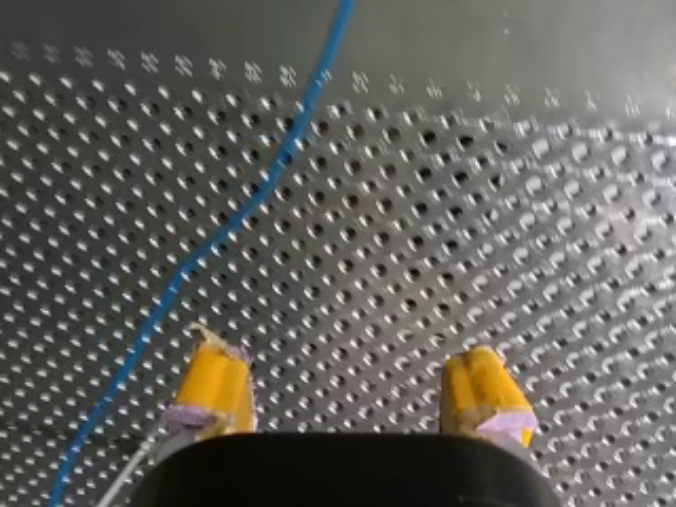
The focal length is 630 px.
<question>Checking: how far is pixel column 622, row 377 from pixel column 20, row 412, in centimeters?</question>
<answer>41.5 cm</answer>
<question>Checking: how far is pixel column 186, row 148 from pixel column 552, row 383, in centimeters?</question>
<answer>26.1 cm</answer>
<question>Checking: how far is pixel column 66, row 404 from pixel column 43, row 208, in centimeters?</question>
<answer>14.7 cm</answer>
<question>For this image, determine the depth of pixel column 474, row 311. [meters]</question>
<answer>0.381 m</answer>
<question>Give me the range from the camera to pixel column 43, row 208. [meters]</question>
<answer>0.405 m</answer>
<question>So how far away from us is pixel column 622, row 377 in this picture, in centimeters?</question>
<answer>37.6 cm</answer>
